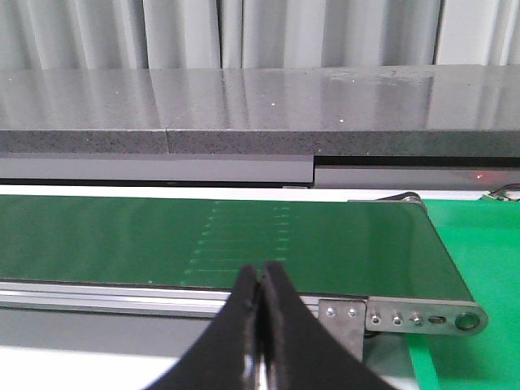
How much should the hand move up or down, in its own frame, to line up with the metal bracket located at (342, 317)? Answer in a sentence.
For the arm to point straight at the metal bracket located at (342, 317), its up/down shift in the gripper frame is 4.9 in down.

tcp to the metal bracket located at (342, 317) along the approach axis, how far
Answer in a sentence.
The gripper's remaining advance to be level with the metal bracket located at (342, 317) is 5.8 in.

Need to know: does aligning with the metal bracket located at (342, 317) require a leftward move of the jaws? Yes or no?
no

